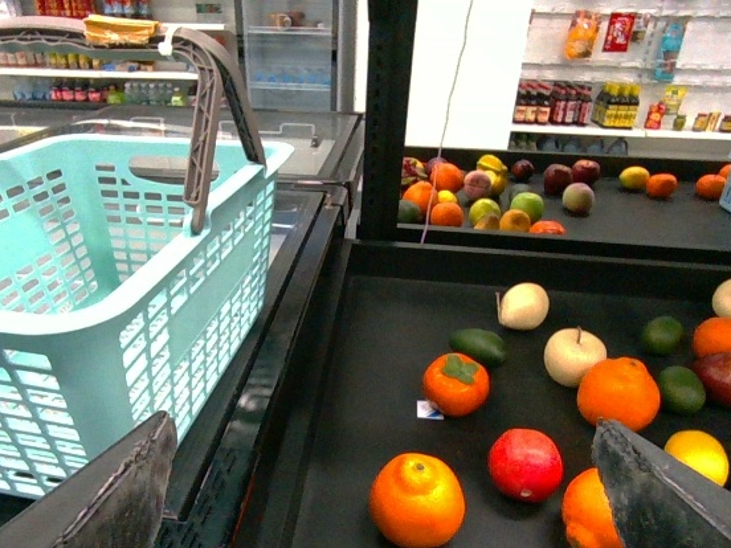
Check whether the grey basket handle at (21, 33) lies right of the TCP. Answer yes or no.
no

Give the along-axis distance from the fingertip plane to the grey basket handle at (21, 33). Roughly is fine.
That'd be 0.28 m.

